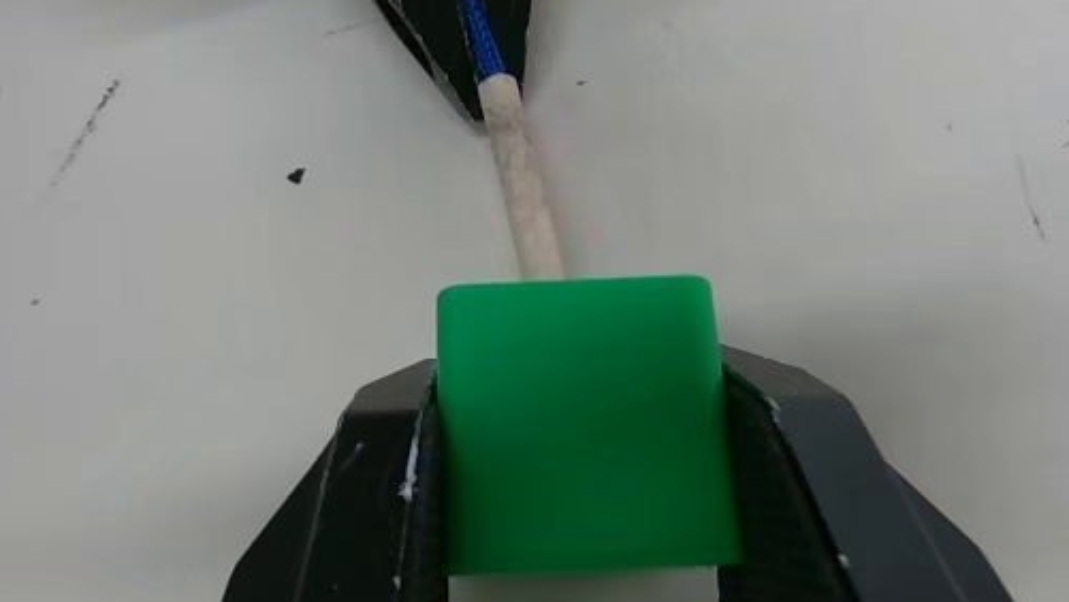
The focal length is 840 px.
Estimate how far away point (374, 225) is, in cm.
11.6
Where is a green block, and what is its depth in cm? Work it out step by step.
Pixel: (587, 421)
Edges: (579, 280), (594, 570)
Size in pixels = sqrt((594 - 579)^2 + (570 - 280)^2) = 290 px
Physical size ≈ 2.8 cm
Distance = focal length * physical size / size in pixels = 840 * 2.8 / 290 = 8.1 cm
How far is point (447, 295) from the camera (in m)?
0.085
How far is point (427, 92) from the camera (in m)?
0.121
